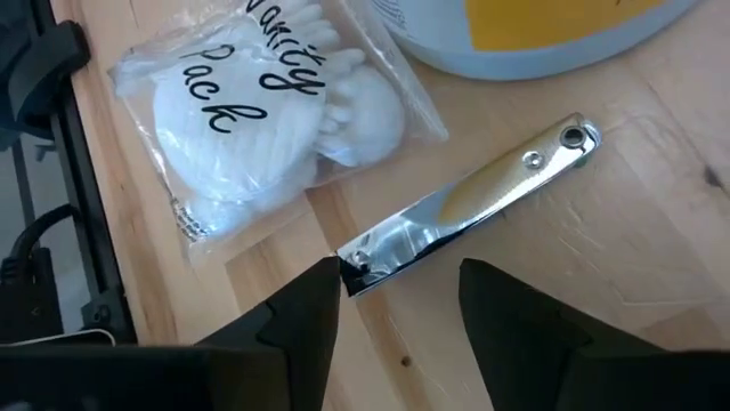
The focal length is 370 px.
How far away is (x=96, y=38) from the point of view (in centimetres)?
18.4

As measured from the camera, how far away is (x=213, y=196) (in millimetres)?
117

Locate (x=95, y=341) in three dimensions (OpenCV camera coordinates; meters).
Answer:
(-0.103, 0.052, 0.141)

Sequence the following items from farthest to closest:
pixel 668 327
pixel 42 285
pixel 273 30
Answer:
1. pixel 42 285
2. pixel 273 30
3. pixel 668 327

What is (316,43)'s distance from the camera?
0.370 ft

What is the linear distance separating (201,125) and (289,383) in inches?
3.26

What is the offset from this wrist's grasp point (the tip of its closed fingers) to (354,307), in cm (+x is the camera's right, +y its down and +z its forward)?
(-1.4, 1.4, 1.2)

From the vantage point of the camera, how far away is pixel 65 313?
15.1 cm

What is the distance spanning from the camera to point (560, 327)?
0.213ft

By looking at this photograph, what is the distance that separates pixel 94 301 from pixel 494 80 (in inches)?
7.27

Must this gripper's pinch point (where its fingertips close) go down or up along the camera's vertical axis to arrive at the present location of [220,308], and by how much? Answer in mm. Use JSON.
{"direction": "down", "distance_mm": 20}

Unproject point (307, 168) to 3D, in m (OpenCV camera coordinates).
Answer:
(-0.018, -0.012, 0.115)

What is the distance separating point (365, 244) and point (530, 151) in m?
0.055

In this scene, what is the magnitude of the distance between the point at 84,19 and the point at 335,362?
20.9cm

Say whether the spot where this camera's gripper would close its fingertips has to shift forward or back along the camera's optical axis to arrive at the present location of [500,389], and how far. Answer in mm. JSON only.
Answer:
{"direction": "back", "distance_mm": 28}

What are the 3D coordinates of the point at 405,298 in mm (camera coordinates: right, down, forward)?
(13, 28, 116)

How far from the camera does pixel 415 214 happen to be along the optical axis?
11.3 centimetres

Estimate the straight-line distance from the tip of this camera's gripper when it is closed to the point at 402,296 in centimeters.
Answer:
1.2

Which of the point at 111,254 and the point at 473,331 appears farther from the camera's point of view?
the point at 111,254

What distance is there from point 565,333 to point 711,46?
0.287ft

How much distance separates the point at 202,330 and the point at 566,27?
0.153m

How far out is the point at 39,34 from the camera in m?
0.197

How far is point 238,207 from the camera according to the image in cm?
11.8

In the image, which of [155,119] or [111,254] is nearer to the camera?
[155,119]

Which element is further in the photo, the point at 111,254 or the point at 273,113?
the point at 111,254

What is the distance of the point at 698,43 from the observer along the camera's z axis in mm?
94

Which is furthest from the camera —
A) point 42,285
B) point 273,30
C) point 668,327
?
point 42,285
